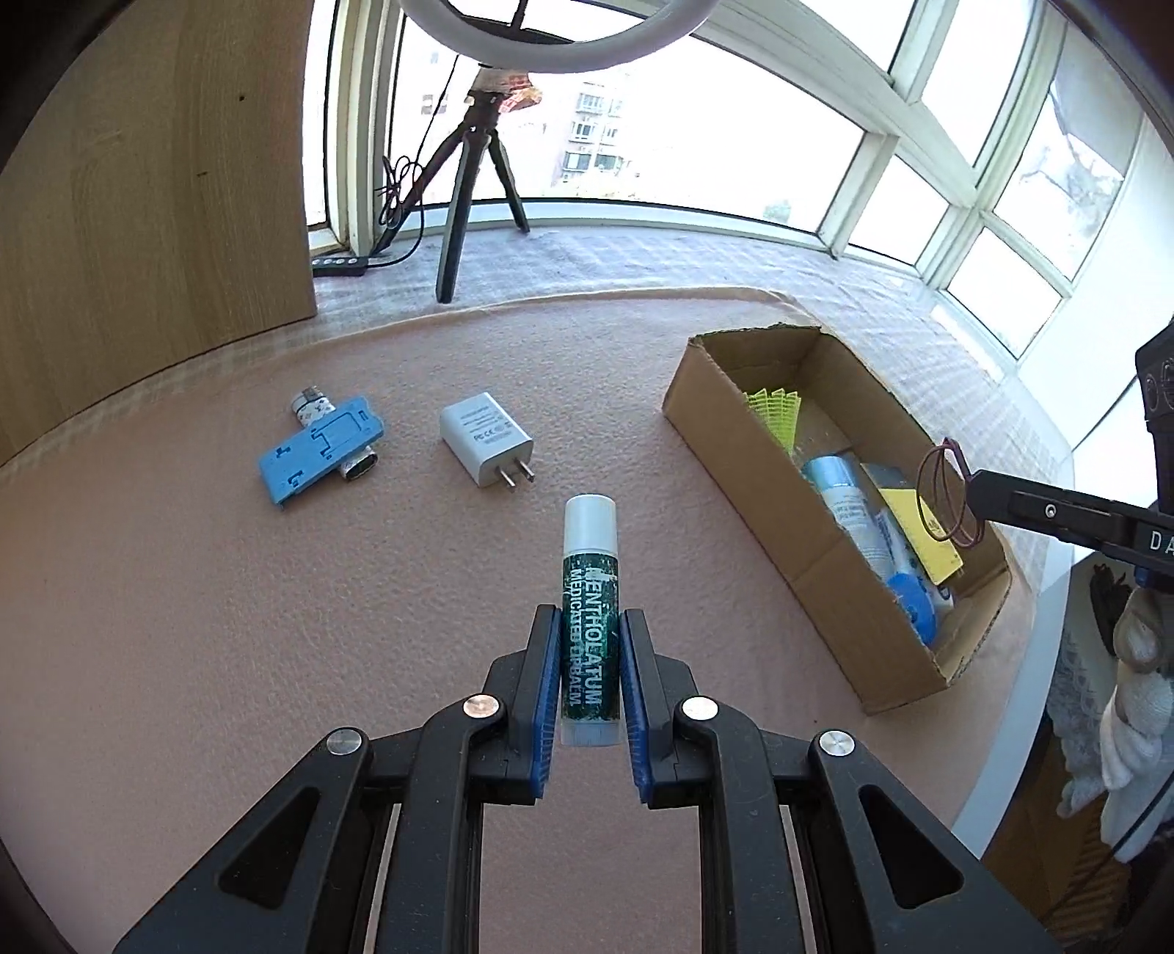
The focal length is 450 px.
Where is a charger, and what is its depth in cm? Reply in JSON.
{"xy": [486, 439], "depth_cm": 23.8}
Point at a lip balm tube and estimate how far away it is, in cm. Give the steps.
Pixel: (588, 588)
Edge pixels: (562, 620), (619, 620)
Apparent size = 619 - 562 = 57 px
Actual size ~ 1.5 cm
Distance = focal length * actual size / apparent size = 450 * 1.5 / 57 = 11.8 cm
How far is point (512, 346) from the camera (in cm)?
32.5
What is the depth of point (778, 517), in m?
0.244
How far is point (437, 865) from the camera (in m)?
0.041
